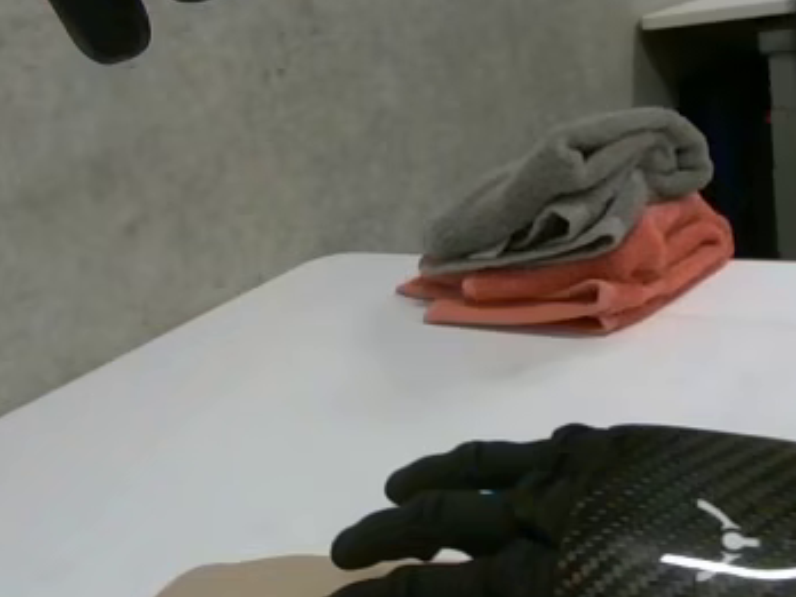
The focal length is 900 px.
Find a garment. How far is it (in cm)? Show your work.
Position in the image: (680, 241)
Opposite edges: (447, 324), (731, 237)
Size in pixels = √((731 − 447)² + (324 − 237)²) = 297 px
True size ≈ 24.5 cm
Distance from the camera = focal length × true size ÷ size in pixels = 900 × 24.5 ÷ 297 = 74.2 cm
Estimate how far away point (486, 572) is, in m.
0.247
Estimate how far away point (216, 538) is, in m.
0.485
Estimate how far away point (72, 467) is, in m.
0.604
